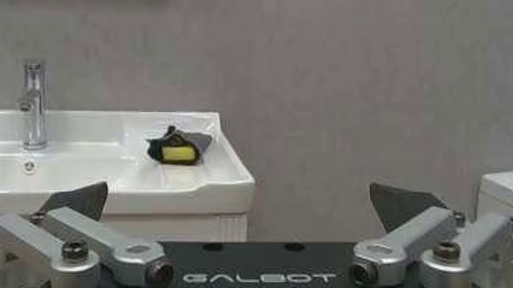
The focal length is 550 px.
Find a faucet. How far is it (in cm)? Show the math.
Location: (31, 104)
Opposite edges: (31, 60), (33, 149)
Span in the image = √((33 - 31)² + (149 - 60)²) = 89 px
Real span ≈ 19.0 cm
Depth = focal length · real span / span in the image = 550 · 19.0 / 89 = 117.4 cm
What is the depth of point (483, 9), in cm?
132.2
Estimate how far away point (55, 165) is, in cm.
111.8
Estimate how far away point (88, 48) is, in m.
1.230
